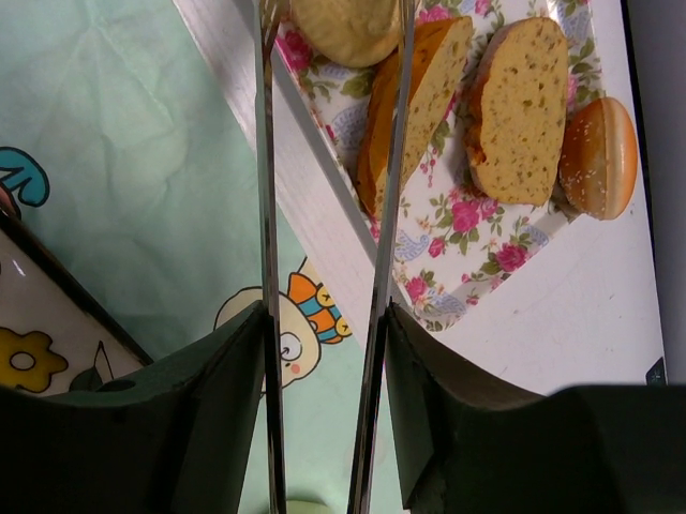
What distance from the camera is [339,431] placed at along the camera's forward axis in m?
0.284

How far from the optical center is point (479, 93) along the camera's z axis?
0.792 ft

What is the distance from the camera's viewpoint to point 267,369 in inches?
5.77

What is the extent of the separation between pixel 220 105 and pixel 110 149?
0.176 ft

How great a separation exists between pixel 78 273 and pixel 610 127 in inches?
12.73

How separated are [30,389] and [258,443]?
12.6 cm

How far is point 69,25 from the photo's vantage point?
0.169 meters

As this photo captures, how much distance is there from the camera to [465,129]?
10.49 inches

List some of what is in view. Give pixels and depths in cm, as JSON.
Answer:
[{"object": "glossy orange-brown seeded bun", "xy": [598, 159], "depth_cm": 27.8}]

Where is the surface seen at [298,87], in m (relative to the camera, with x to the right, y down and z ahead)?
(-0.022, -0.087, 0.206)

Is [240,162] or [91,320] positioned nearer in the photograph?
[91,320]

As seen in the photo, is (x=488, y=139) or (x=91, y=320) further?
(x=488, y=139)

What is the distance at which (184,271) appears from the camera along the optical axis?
21.2 centimetres

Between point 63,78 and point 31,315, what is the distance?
10.0 cm

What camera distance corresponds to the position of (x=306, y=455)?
0.905 feet

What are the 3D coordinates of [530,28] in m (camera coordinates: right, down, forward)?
(0.109, -0.138, 0.243)

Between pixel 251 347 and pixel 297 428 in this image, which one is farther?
pixel 297 428

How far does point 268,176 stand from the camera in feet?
0.724
